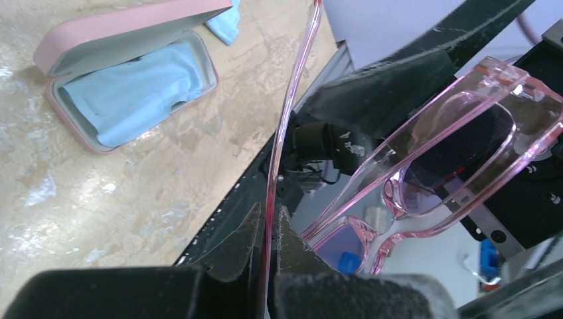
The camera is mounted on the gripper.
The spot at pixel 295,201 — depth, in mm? The range from the camera to the spot at pixel 295,201 is 478 mm.
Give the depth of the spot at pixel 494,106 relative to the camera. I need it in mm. The spot at pixel 494,106 has a depth from the camera of 130 mm.
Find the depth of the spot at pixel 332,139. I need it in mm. In this image, the depth of the spot at pixel 332,139 is roughly 418 mm.
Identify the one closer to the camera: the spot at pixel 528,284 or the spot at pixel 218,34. Out of the spot at pixel 528,284 and the spot at pixel 218,34, closest to the camera is the spot at pixel 528,284.
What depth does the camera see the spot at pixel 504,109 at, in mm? The spot at pixel 504,109 has a depth from the camera of 130 mm.
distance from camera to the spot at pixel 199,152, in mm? In this image, the depth of the spot at pixel 199,152 is roughly 336 mm.
